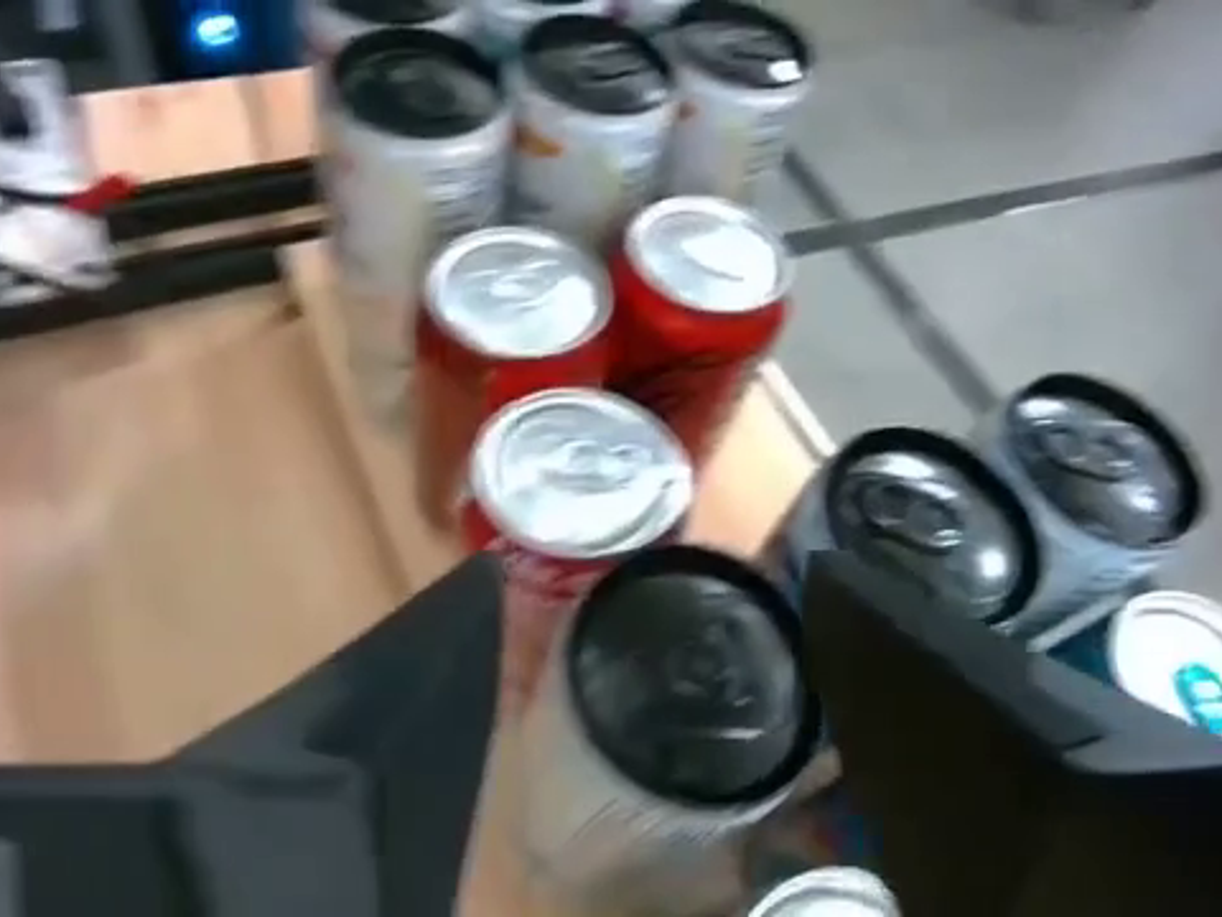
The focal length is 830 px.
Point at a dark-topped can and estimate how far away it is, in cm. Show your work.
Pixel: (1098, 469)
Opposite edges: (1026, 388), (1124, 590)
Span in pixels = √((1124 − 1026)² + (590 − 388)²) = 225 px
Physical span ≈ 5.6 cm
Distance = focal length × physical span ÷ span in pixels = 830 × 5.6 ÷ 225 = 20.7 cm
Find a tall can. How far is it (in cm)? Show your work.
Pixel: (515, 291)
Opposite edges: (418, 372), (602, 380)
Span in pixels = √((602 − 418)² + (380 − 372)²) = 184 px
Physical span ≈ 5.7 cm
Distance = focal length × physical span ÷ span in pixels = 830 × 5.7 ÷ 184 = 25.7 cm
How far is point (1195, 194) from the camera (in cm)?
226.2
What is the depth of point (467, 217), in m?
0.268
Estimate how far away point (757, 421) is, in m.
0.411
